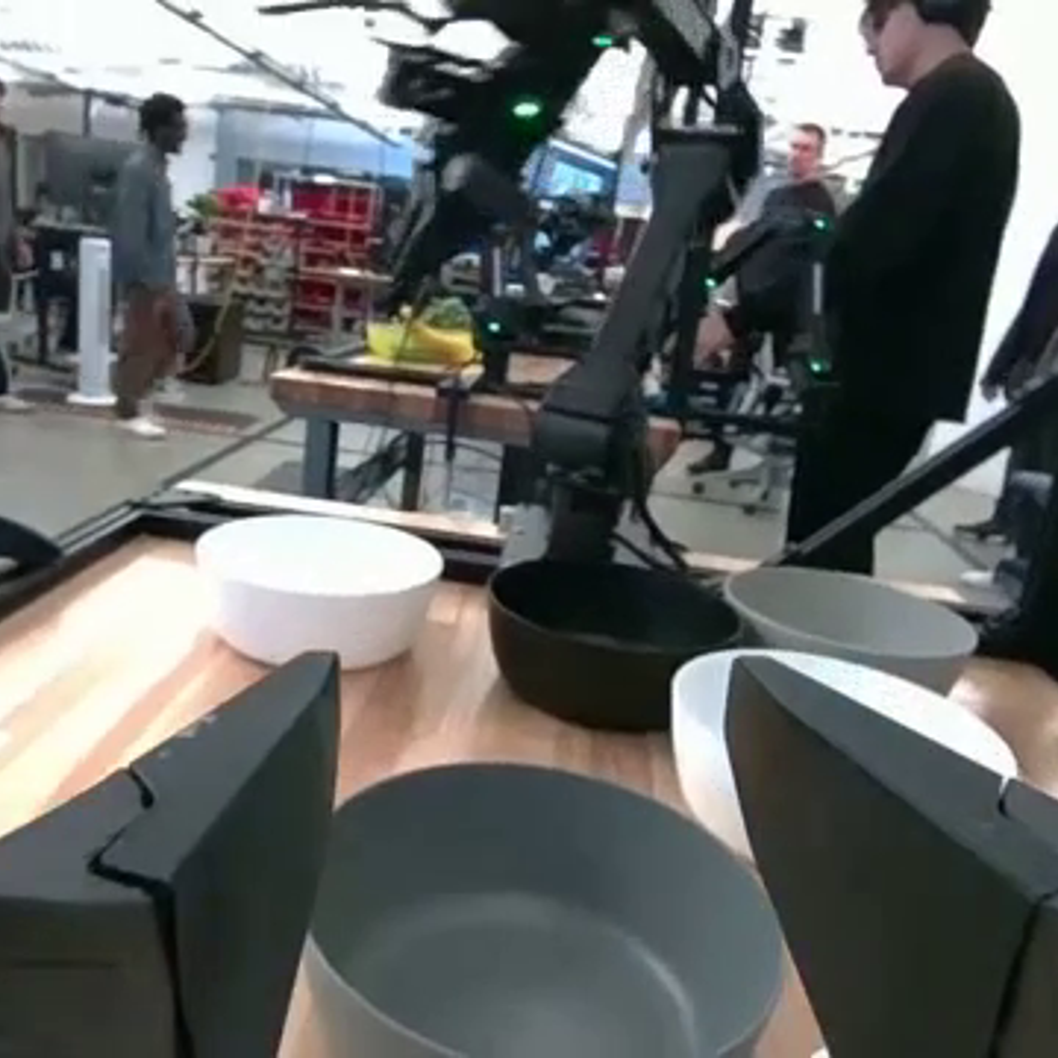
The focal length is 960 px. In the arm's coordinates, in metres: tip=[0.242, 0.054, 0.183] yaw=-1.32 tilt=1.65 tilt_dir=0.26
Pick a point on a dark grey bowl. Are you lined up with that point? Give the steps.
Dark grey bowl: at (530, 912)
Going straight down, the gripper lands: below the picture
Offset right in the picture: about 0.037 m
Offset up in the picture: about 0.236 m
Picture right, in the arm's axes = (cos(yaw), sin(yaw)) = (cos(-1.32), sin(-1.32)) = (0.248, -0.969)
Picture up, in the arm's axes = (-sin(yaw), cos(yaw)) = (0.969, 0.248)
Move = offset right * picture right + offset up * picture up = 0.037 * (0.248, -0.969) + 0.236 * (0.969, 0.248) = (0.238, 0.023) m
Target = tip + move = (0.242, 0.054) + (0.238, 0.023) = (0.480, 0.077) m
Length of the move = sqrt(0.238^2 + 0.023^2) = 0.239 m
Lined up (within 0.02 m)? 0.239 >= 0.02, so no
